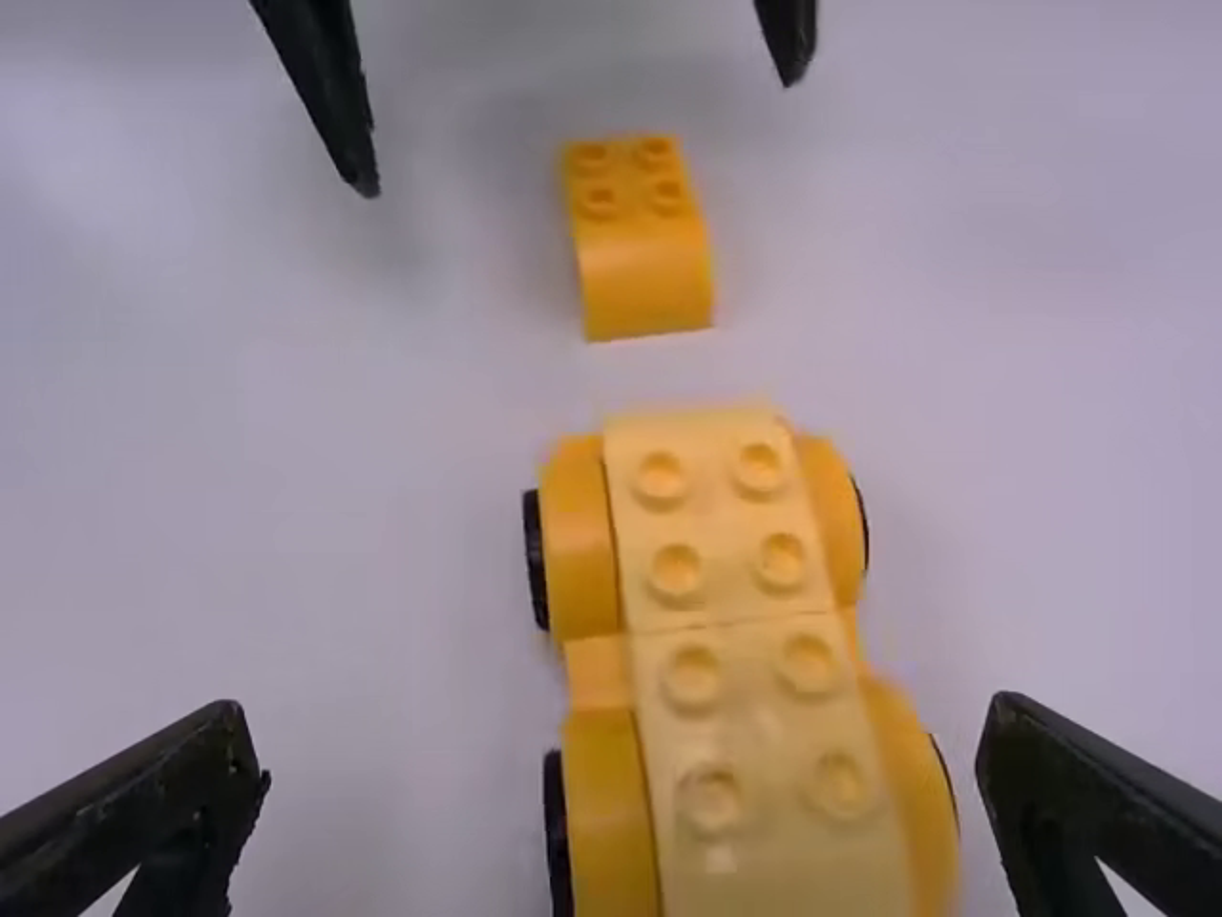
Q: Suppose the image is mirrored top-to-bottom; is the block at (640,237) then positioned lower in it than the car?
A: Yes.
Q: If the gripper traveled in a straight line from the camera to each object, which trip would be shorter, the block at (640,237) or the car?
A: The car.
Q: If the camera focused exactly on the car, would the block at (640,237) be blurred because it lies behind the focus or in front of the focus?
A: Behind the focus.
